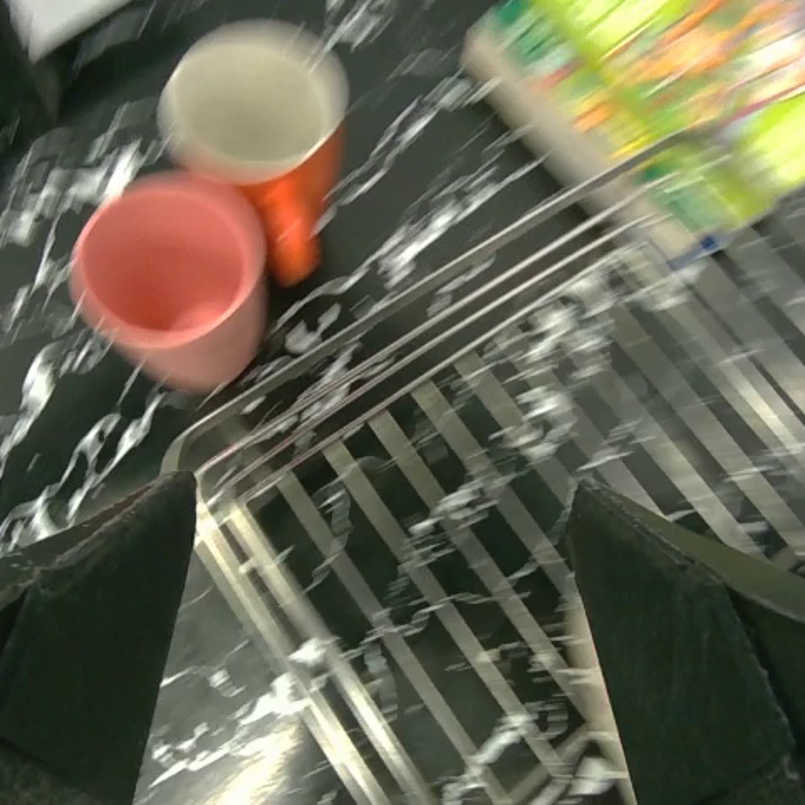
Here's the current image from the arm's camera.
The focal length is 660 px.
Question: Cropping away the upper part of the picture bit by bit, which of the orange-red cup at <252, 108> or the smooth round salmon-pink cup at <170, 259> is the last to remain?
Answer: the smooth round salmon-pink cup

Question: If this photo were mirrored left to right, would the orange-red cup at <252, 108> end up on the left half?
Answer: no

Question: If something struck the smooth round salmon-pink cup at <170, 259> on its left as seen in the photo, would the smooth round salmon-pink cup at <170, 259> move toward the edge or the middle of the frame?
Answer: the middle

